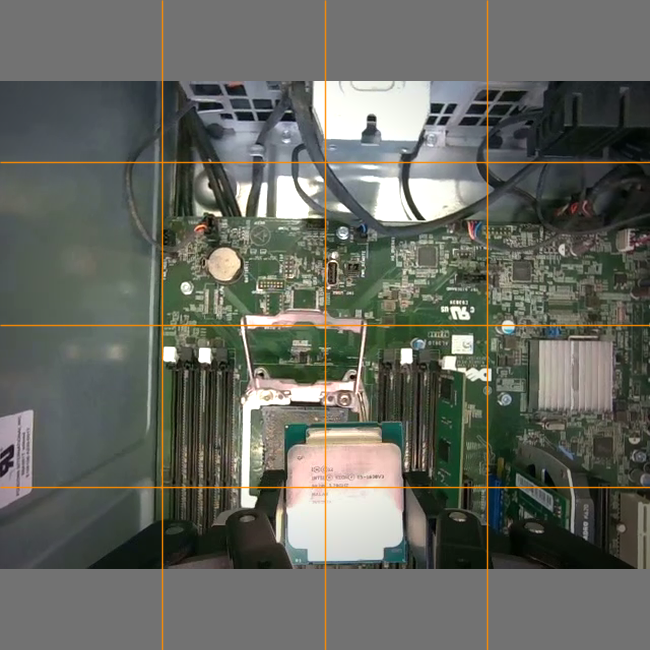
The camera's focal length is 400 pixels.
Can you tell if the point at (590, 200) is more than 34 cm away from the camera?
nope
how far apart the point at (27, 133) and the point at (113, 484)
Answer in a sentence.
They're about 15.9 cm apart.
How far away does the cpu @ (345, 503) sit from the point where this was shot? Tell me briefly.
Around 14.8 cm.
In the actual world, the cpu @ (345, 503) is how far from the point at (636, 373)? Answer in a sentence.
I'd say 20.9 cm.
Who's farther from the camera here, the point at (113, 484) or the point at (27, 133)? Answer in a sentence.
It would be the point at (113, 484).
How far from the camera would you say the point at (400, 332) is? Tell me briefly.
24.5 cm, roughly.
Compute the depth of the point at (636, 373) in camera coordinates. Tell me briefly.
Approximately 24.3 cm.
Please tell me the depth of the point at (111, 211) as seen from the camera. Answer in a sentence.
I'd estimate 19.2 cm.
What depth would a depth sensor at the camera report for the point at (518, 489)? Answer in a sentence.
Its depth is about 21.1 cm.
